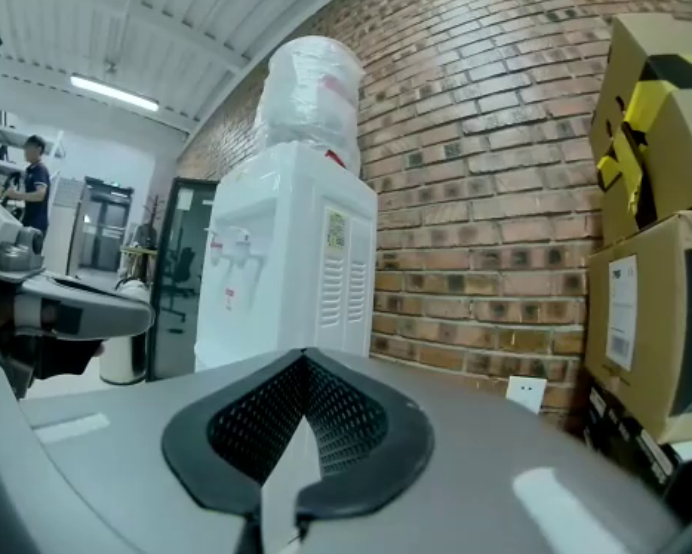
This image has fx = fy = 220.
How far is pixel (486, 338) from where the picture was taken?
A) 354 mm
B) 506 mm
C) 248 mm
B)

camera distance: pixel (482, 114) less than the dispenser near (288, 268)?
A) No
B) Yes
A)

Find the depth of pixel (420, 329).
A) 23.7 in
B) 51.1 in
A)

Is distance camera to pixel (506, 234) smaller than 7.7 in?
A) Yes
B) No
B)

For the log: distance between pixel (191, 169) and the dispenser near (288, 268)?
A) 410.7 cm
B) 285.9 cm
B)

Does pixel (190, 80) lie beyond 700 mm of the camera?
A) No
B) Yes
B)

